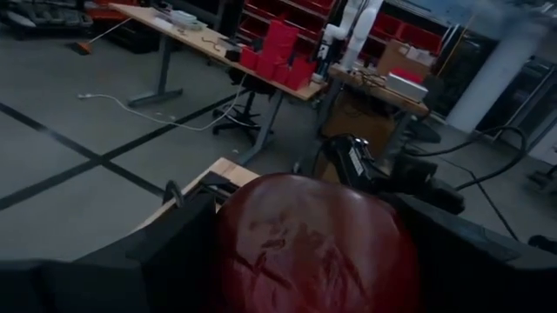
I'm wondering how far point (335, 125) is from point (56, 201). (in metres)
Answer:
2.01 m
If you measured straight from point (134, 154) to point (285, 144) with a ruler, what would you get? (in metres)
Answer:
1.54 m
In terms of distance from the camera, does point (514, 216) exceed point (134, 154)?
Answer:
yes
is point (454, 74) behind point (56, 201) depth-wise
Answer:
yes
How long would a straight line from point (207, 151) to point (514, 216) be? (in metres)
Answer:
3.92 m
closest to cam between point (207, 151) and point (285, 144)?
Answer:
point (207, 151)
